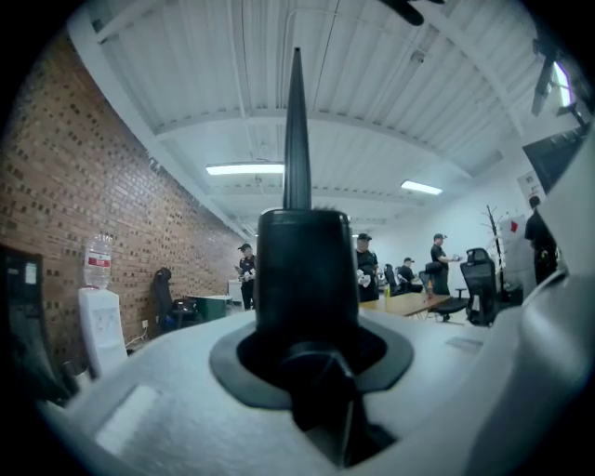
Judging by eye, pixel (275, 130) is 148 cm from the camera.
The segment joining pixel (331, 175) and pixel (232, 236) has a length of 321 cm.
In this image, the depth of pixel (232, 236) is roughly 392 cm.
The camera is separated from pixel (212, 264) by 269 cm.
For pixel (390, 308) versus pixel (331, 175), the deeper object is pixel (331, 175).
Measured from the camera, pixel (194, 205) is 208 cm away.
Looking through the camera, pixel (402, 171) is about 217 cm away.
Going straight from pixel (194, 205) to pixel (275, 130) covers 184 cm.
